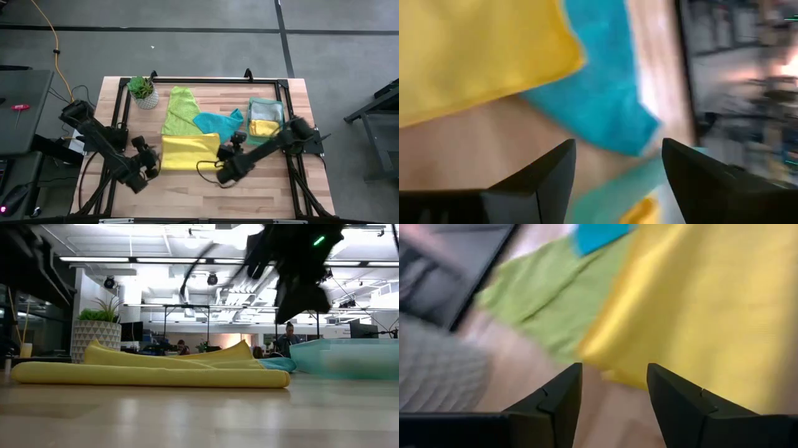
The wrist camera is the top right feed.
How far into the scene is the teal towel seen at (598, 93), counting from the camera? Round it. ~22 cm.
How far into the scene is the spot at pixel (682, 60), counting from the camera? Round it. ~48 cm.
How far into the scene is the spot at pixel (613, 199), counting from the camera? Round it. ~27 cm.
How far into the scene is the spot at pixel (429, 62), counting from the camera? Round it. ~13 cm.
How far into the scene is the spot at pixel (754, 182), counting from the camera? Round it. ~6 cm.
How far into the scene is the spot at pixel (782, 47), counting from the camera? Round it. ~229 cm.
Please compare the spot at pixel (634, 32) and the spot at pixel (637, 124) and say which is nearer to the camera. The spot at pixel (637, 124).
